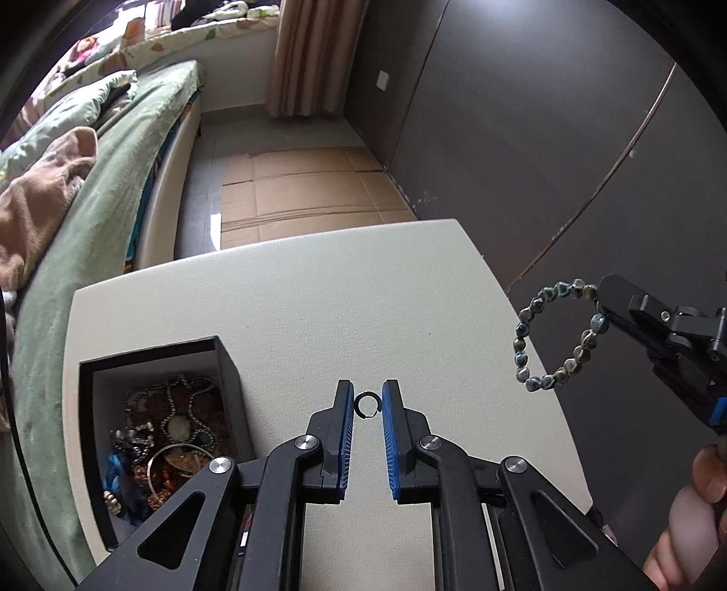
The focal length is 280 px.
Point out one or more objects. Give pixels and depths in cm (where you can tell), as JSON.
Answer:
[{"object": "small dark ring", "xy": [366, 405]}, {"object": "bracelet", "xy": [557, 337]}, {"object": "black jewelry box", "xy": [159, 437], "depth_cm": 12.8}, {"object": "dark wall", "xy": [545, 136], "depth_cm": 42.4}, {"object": "white table", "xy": [318, 309], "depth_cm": 22.0}]

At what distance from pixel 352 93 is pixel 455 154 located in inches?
37.52

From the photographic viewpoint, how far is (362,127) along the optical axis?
3.946ft

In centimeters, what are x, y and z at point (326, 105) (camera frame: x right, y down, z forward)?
(-21.7, -117.1, 122.4)

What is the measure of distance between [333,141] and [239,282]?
1285 mm

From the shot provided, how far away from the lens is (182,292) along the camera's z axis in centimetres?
20.0

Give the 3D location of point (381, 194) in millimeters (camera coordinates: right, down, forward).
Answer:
(61, -475, 1023)

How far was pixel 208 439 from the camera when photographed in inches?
5.79

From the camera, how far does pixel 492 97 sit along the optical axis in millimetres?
502

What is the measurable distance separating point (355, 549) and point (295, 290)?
0.202 meters

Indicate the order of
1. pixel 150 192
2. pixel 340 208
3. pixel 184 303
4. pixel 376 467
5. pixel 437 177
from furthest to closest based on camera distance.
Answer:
pixel 340 208 → pixel 437 177 → pixel 150 192 → pixel 184 303 → pixel 376 467

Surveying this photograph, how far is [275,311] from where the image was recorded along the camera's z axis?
21.2cm

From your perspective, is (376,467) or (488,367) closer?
(376,467)

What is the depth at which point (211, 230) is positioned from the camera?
786 millimetres

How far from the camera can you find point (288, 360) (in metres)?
0.196

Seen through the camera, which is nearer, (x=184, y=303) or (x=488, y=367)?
(x=184, y=303)

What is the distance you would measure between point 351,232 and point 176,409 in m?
0.217

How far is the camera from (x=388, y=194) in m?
1.031
